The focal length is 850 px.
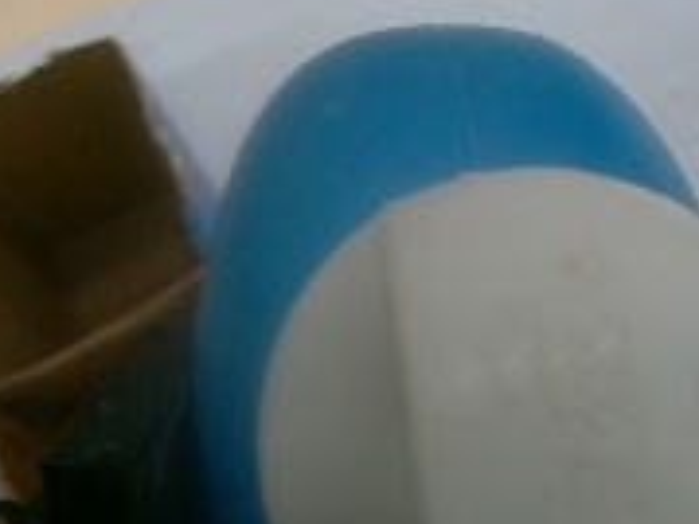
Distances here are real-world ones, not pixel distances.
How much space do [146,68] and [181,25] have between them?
0.03 meters

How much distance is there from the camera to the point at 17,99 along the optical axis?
0.33 meters

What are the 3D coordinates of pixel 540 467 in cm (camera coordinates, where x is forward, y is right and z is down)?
(5.4, 1.2, 1.3)

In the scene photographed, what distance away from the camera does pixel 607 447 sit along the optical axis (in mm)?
54

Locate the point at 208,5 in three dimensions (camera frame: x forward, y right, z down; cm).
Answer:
(49.8, -8.0, -14.6)

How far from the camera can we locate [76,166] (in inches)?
15.57

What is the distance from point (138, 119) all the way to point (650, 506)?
35.3 cm

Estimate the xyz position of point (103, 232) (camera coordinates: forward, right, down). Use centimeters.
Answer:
(46.7, -13.4, -1.5)

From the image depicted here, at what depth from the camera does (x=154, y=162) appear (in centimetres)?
42.7

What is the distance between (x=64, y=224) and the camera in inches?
17.63

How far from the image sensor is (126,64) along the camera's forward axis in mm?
317

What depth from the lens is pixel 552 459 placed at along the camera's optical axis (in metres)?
0.05

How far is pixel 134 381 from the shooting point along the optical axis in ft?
0.28

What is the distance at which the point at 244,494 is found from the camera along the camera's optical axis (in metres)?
0.08

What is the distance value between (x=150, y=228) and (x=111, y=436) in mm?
403
